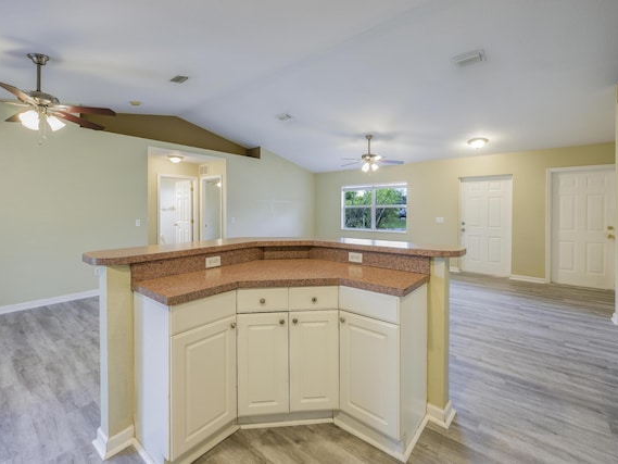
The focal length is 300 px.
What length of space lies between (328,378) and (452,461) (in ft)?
2.36

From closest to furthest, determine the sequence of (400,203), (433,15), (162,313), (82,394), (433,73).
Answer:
(162,313)
(82,394)
(433,15)
(433,73)
(400,203)

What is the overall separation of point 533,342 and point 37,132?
6203 mm

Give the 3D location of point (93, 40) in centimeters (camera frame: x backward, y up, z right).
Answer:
(-256, 161, -181)

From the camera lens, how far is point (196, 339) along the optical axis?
4.82 feet

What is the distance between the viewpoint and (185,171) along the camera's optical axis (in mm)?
6743

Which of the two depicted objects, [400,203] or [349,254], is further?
[400,203]

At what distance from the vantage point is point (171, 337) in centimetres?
138

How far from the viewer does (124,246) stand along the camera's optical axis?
4762mm

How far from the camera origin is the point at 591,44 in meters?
2.66

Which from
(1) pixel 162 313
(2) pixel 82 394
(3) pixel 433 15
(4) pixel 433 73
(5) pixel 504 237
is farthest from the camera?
(5) pixel 504 237

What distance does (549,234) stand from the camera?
16.7 ft

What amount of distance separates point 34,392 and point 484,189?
663 centimetres

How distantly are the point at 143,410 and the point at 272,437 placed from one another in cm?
70

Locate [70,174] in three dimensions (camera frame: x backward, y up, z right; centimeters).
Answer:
(-422, 80, -331)

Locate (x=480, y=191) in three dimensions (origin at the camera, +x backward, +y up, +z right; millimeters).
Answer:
(-5772, 764, 3260)

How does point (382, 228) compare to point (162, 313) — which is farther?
point (382, 228)

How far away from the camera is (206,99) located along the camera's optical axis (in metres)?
4.52

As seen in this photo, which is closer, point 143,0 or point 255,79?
point 143,0

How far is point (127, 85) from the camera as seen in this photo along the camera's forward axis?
364 cm

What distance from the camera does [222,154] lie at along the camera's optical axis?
239 inches

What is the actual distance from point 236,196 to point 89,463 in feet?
16.9

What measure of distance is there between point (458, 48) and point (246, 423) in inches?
139
